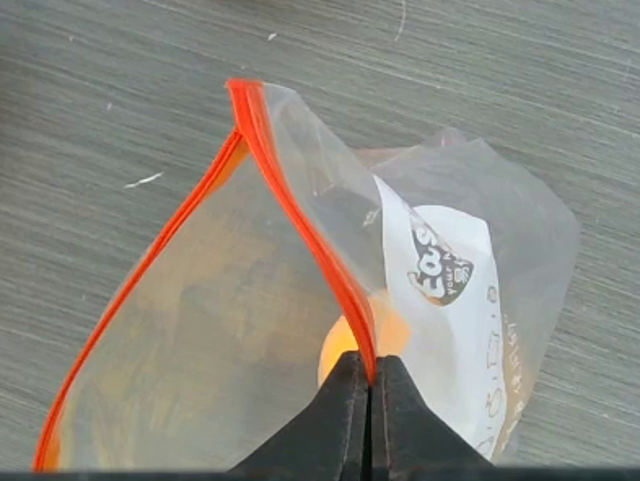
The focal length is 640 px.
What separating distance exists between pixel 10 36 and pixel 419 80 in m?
0.269

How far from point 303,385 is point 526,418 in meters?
0.130

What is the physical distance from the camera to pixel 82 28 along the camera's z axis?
0.443 metres

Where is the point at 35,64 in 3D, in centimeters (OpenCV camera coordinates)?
(-18.3, -11.3, 44.0)

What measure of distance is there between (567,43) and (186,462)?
348 millimetres

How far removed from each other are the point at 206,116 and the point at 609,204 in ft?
0.841

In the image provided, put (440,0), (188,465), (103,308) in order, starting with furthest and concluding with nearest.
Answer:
1. (440,0)
2. (103,308)
3. (188,465)

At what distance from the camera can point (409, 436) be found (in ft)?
0.301

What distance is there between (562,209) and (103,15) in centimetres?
32.1

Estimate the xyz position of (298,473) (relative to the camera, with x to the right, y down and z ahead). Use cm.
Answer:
(-0.3, 2.9, 7.9)

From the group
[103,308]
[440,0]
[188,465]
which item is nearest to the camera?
[188,465]

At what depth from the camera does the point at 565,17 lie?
411 millimetres

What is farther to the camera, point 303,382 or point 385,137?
point 385,137

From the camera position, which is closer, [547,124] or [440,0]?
[547,124]

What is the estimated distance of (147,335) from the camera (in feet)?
1.254

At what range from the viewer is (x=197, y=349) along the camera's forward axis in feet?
1.243

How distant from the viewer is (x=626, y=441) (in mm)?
341

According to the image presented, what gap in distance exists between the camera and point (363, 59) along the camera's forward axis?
1.369 feet

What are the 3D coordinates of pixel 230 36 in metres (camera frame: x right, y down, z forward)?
(-0.057, -0.131, 0.431)

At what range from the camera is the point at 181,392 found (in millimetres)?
374

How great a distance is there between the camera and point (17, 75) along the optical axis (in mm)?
439

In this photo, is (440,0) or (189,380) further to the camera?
(440,0)

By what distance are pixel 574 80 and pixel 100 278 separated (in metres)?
0.318
